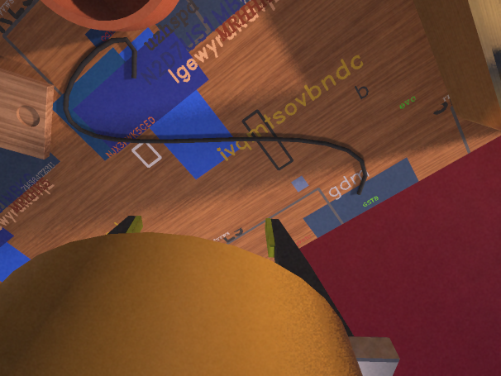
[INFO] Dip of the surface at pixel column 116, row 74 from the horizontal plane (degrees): 0°
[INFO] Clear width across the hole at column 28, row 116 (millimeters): 19 millimeters
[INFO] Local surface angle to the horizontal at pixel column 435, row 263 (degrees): 90°
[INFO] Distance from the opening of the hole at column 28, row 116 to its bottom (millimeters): 3 millimeters
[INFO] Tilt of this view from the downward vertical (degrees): 28°
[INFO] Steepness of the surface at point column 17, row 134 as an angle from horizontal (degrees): 0°
